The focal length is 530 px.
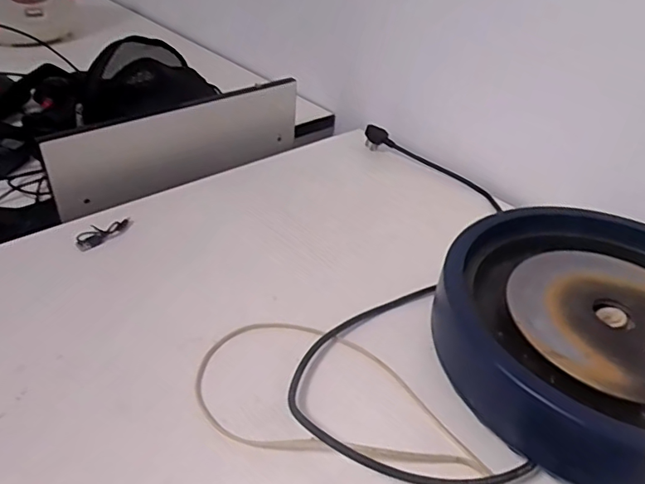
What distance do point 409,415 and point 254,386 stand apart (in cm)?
13.5

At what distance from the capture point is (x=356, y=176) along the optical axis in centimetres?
75.3

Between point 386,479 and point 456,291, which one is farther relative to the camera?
point 456,291

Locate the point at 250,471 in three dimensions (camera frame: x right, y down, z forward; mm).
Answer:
(-55, 176, 408)

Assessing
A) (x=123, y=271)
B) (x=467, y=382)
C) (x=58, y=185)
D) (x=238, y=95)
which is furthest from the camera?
(x=238, y=95)

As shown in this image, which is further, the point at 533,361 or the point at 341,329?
the point at 341,329

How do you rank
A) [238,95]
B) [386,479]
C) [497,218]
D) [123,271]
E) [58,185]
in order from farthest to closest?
[238,95] → [58,185] → [123,271] → [497,218] → [386,479]

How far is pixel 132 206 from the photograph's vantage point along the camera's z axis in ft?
2.21

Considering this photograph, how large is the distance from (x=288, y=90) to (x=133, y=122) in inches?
9.96

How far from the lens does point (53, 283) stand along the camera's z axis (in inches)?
21.69

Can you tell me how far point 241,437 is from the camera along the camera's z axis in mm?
423

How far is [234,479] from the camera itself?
15.91 inches

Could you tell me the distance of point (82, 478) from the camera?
1.316ft

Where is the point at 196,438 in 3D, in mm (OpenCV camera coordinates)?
(-101, 158, 425)

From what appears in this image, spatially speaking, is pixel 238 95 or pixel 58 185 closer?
pixel 58 185

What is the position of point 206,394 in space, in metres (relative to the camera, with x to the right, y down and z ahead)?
(-0.099, 0.131, 0.456)

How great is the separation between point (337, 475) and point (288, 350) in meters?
0.12

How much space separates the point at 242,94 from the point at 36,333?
0.44 m

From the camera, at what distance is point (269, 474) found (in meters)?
0.41

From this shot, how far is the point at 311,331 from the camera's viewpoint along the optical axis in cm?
50.8

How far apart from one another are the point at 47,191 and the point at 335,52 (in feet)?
1.61

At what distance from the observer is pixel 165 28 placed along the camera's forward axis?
790 mm

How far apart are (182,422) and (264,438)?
69 mm
